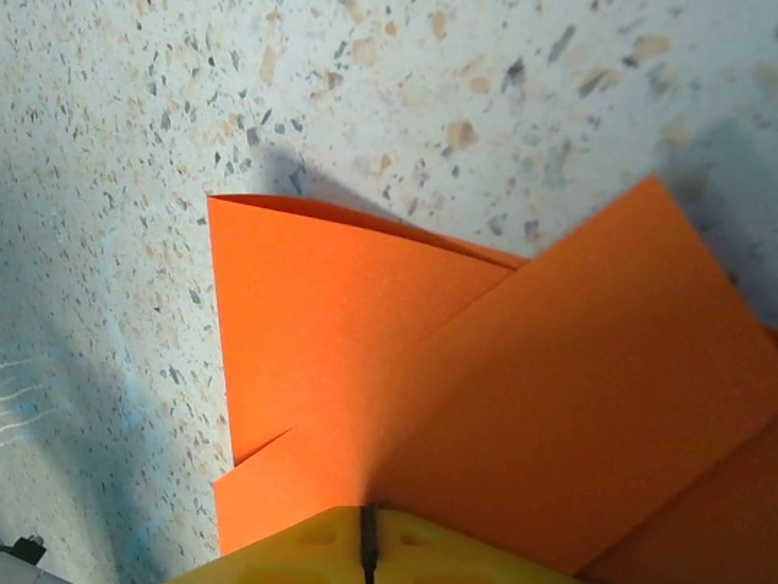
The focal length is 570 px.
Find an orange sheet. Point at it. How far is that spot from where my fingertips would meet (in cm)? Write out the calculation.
Where the fingertips would meet: pixel (372, 537), depth ≈ 9.3 cm
Orange sheet: pixel (550, 418), depth ≈ 6.4 cm
Forward = object depth - fingertip depth = 6.4 - 9.3 = -2.9 cm
Right of the fingertips ≈ 2.0 cm
Down from the fingertips ≈ -2.4 cm
Distance = √(forward² + right² + down²) = √((-2.9)² + 2.0² + (-2.4)²) = 4.3 cm
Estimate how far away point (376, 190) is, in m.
0.08
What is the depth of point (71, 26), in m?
0.13
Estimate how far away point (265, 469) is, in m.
0.11
